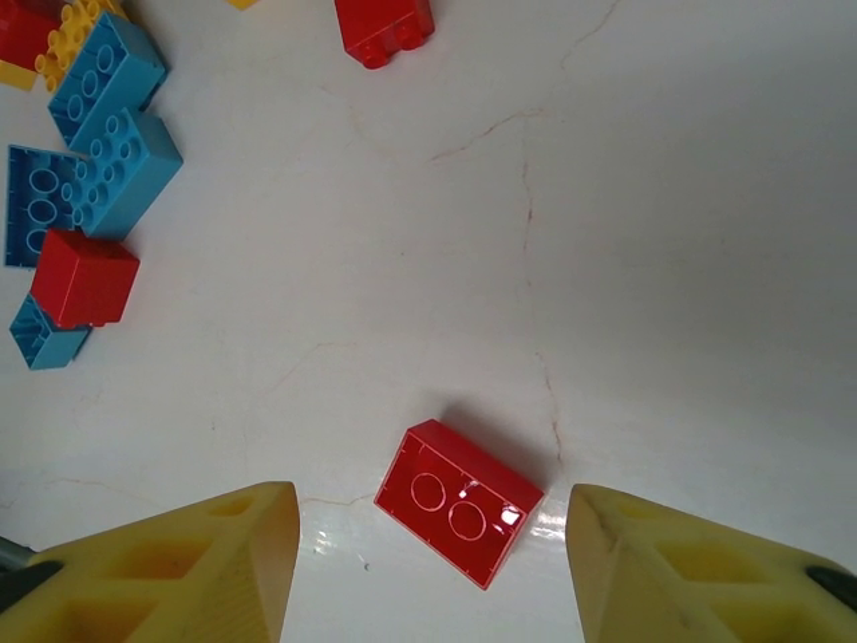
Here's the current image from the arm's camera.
Question: If this photo were rotated a quarter turn counterclockwise, would the small red plastic brick located at (85, 275) end up above or below the red lego located at (457, 498)?
Answer: below

Question: For the small red plastic brick located at (85, 275) and the red lego located at (457, 498) to be equally far from the camera by moving only the small red plastic brick located at (85, 275), should the small red plastic brick located at (85, 275) go away from the camera or toward the camera?
Answer: toward the camera

Question: If a background remover erased everything farther away than the nearer of the yellow brick located at (24, 83) and the red lego located at (457, 498), would the yellow brick located at (24, 83) survive?
Answer: no

Question: Should the camera swing right or left to bring the yellow brick located at (24, 83) toward the centre of the view?
Answer: left

Question: If only the right half of the picture were kept, would the small red plastic brick located at (85, 275) be cropped out?
Answer: yes

Question: If someone wants the gripper to back off from the yellow brick located at (24, 83), which way, left or right, should they move it in the camera's view?
Answer: right

